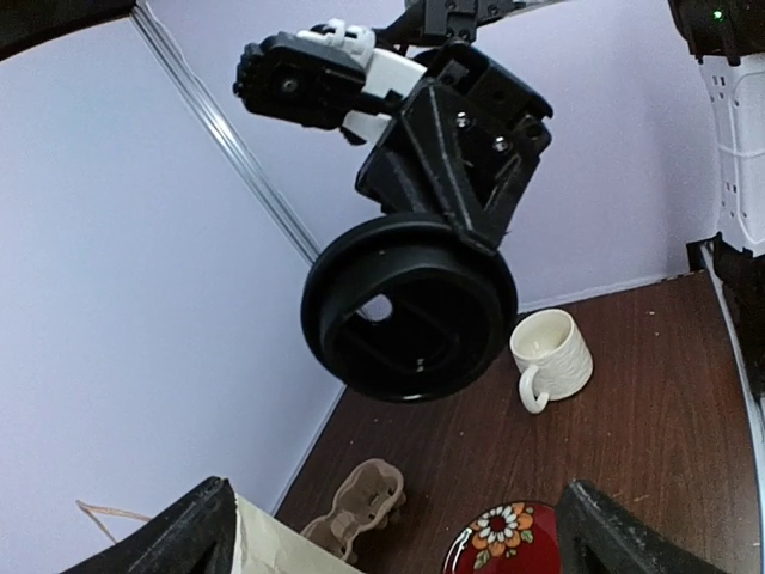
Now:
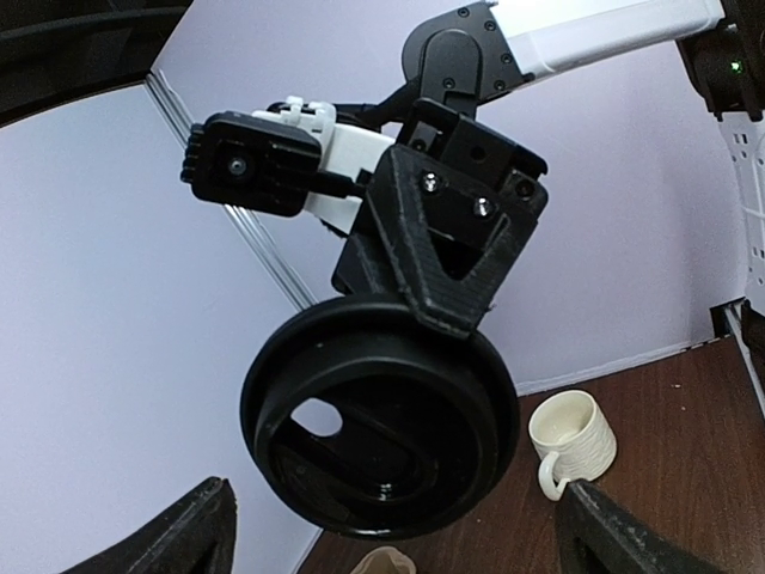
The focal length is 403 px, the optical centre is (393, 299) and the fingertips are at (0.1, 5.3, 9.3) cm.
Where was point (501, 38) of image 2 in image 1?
out of view
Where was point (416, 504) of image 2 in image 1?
[440, 374]
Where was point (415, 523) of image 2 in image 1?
[439, 387]
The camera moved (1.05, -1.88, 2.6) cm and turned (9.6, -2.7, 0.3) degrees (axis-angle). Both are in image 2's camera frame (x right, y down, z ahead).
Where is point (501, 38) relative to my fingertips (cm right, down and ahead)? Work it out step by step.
Match in image 1: out of view, so can't triangulate
Depth ≈ 19.1 cm
Right of the camera ≈ 6.2 cm
Down from the camera ≈ -14.8 cm
From the fingertips = (right, down, depth) - fingertips = (6.2, -14.8, 19.1) - (0.1, 5.3, 9.3) = (6.1, -20.1, 9.8) cm
Between the fingers? no
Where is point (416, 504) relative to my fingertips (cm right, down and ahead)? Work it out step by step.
Match in image 1: (440, 374)
Lens distortion: too large to triangulate
Depth ≈ 11.5 cm
Right of the camera ≈ 0.7 cm
Down from the camera ≈ 6.4 cm
From the fingertips = (right, down, depth) - fingertips = (0.7, 6.4, 11.5) - (0.1, 5.3, 9.3) = (0.6, 1.1, 2.2) cm
Between the fingers? no
